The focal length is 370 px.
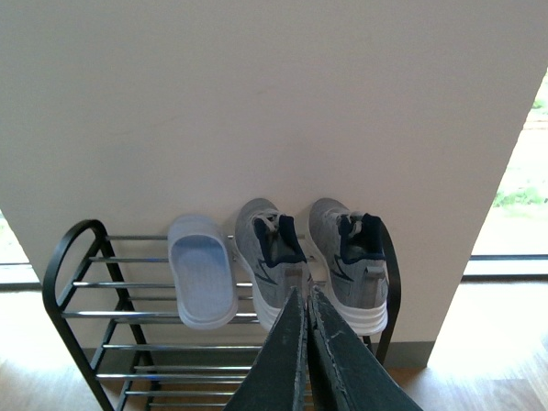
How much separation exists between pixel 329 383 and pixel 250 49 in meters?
0.505

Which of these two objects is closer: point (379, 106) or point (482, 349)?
point (379, 106)

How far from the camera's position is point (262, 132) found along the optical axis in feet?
1.894

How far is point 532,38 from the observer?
20.00 inches

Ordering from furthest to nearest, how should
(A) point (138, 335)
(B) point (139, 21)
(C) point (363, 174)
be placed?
(A) point (138, 335) → (C) point (363, 174) → (B) point (139, 21)

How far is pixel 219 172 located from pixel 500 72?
1.484ft

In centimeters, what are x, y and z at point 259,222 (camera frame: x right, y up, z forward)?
(-2.0, -2.3, 50.2)

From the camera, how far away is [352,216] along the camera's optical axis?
1.692ft

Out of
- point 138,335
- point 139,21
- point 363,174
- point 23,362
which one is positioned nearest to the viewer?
point 139,21

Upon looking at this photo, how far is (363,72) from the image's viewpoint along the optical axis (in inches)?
20.82

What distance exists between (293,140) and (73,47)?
336mm

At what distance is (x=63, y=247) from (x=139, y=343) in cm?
39.5

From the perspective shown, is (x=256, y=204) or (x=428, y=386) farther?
(x=428, y=386)

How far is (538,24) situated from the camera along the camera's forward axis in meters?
0.498

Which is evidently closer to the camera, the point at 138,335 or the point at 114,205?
the point at 114,205

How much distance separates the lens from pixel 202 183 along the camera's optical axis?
628mm

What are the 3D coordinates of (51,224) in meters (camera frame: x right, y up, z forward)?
(-0.407, -0.035, 0.667)

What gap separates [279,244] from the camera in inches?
19.08

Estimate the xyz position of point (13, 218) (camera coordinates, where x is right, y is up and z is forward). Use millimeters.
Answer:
(-473, -24, 660)

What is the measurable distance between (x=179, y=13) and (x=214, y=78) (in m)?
0.092

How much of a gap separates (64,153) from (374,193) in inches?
20.53

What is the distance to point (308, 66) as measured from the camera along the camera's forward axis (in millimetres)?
523

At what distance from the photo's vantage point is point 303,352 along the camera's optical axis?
0.237ft
